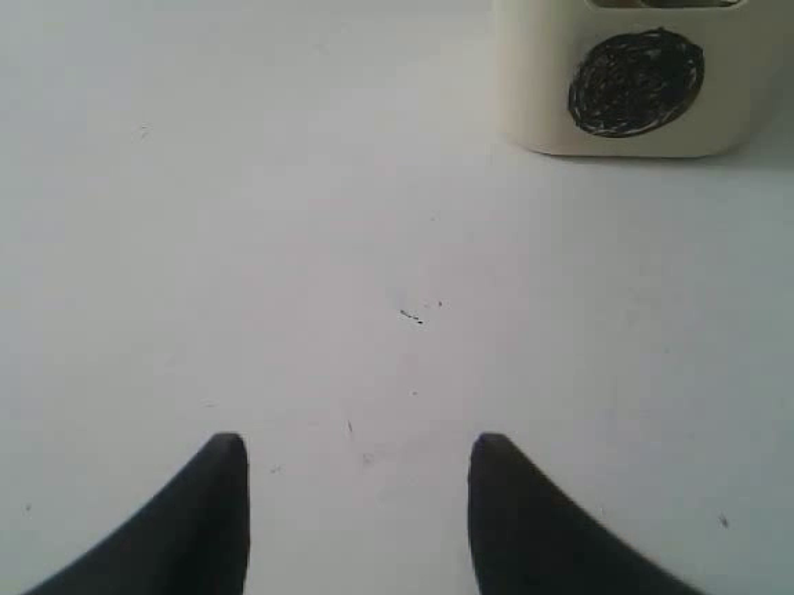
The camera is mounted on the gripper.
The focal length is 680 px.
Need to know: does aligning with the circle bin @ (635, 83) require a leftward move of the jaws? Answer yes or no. No.
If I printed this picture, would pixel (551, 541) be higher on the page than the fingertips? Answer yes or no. No.
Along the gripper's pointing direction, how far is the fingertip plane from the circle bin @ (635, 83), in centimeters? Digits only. 28.4
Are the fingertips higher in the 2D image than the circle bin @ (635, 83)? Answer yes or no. No.
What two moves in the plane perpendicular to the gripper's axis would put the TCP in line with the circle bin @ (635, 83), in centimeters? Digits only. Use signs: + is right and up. (15.1, 5.2)
